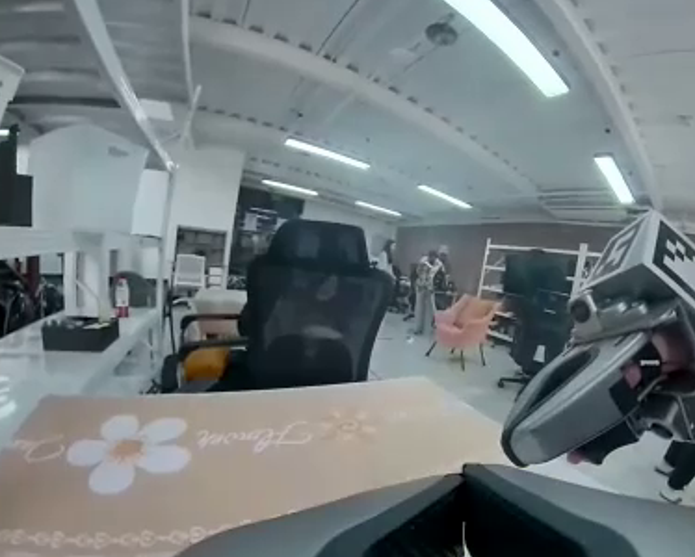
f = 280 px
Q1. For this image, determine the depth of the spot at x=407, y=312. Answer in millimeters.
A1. 5201 millimeters

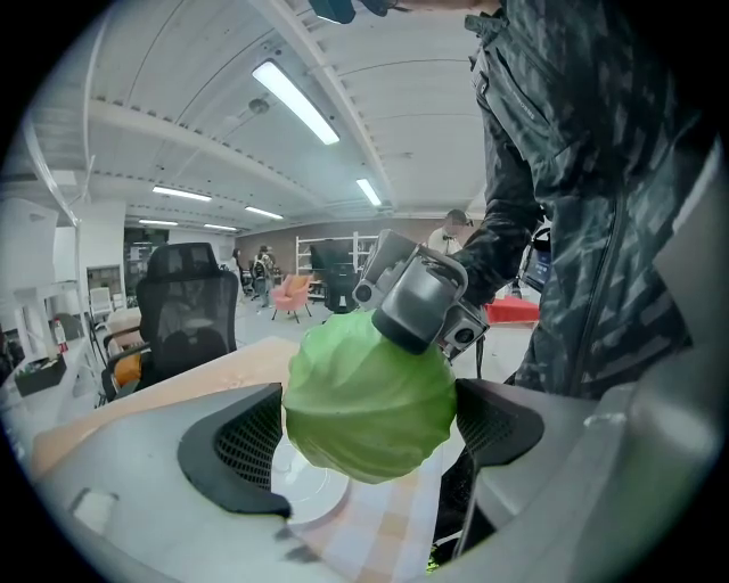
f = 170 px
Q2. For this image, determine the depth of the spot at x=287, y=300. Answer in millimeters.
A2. 3083 millimeters

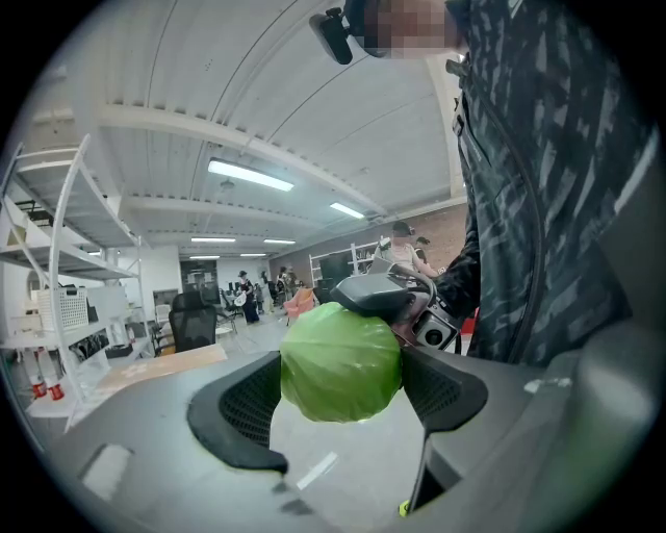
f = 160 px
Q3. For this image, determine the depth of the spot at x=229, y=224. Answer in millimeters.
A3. 3925 millimeters

